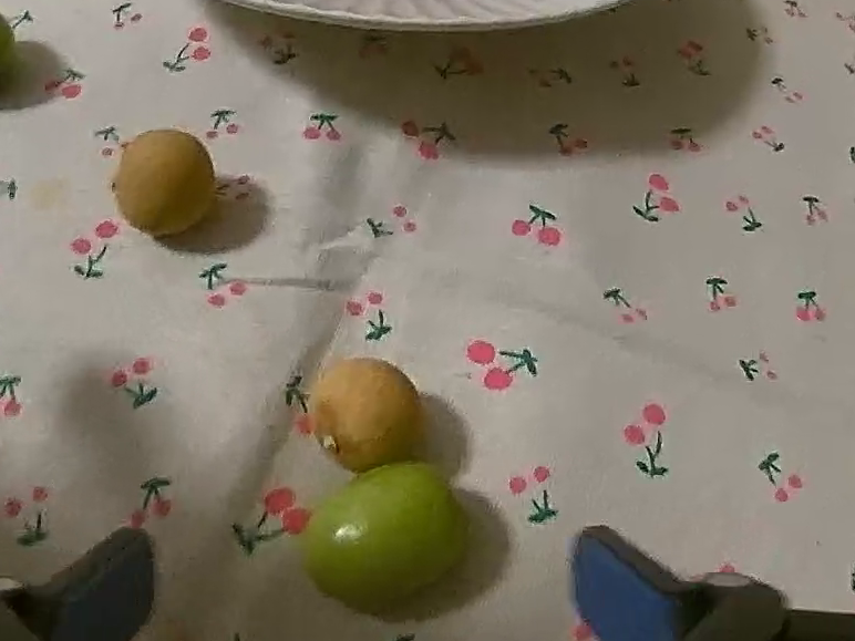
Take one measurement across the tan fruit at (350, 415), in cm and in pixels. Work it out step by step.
True size ≈ 2.5 cm
Edges: (309, 415), (424, 415)
Size in pixels = 424 - 309 = 115 px
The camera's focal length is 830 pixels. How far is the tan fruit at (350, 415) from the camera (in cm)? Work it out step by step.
Distance = focal length * true size / size in pixels = 830 * 2.5 / 115 = 18.0 cm
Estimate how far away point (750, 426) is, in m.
0.20
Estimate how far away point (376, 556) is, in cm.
16.0
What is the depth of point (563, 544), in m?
0.18
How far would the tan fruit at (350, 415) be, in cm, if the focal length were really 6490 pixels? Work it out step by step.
Distance = focal length * true size / size in pixels = 6490 * 2.5 / 115 = 141.1 cm
